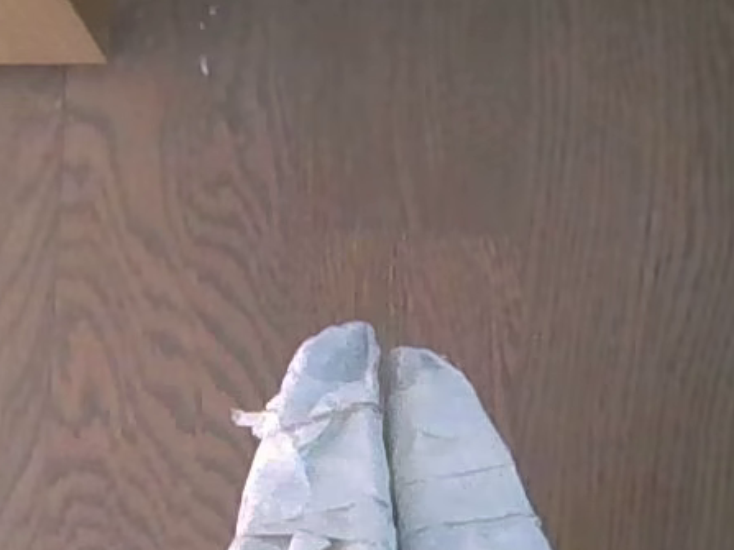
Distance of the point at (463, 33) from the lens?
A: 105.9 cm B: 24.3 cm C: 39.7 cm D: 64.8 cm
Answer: D
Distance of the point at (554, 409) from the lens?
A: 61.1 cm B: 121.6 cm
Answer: A
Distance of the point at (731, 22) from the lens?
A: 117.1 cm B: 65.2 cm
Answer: B
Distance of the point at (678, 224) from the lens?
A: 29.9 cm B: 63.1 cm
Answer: B
